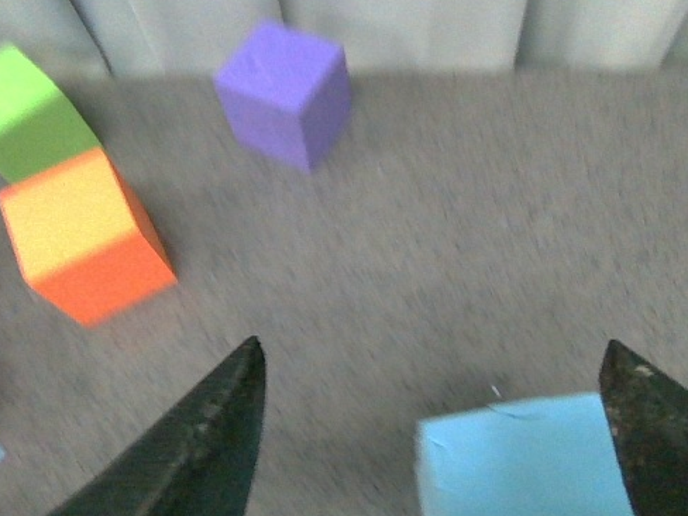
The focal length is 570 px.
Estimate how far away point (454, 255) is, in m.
0.347
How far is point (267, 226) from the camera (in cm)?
35.4
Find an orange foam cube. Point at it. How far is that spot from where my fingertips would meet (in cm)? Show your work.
Where the fingertips would meet: at (429, 360), depth ≈ 10.2 cm
Orange foam cube: at (86, 243), depth ≈ 28.0 cm
Ahead = object depth − fingertip depth = 28.0 − 10.2 = 17.8 cm
Right of the fingertips ≈ -15.3 cm
Down from the fingertips ≈ -2.6 cm
Straight-line distance = √(ahead² + right² + down²) = √(17.8² + (-15.3)² + (-2.6)²) = 23.6 cm
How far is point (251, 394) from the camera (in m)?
0.092
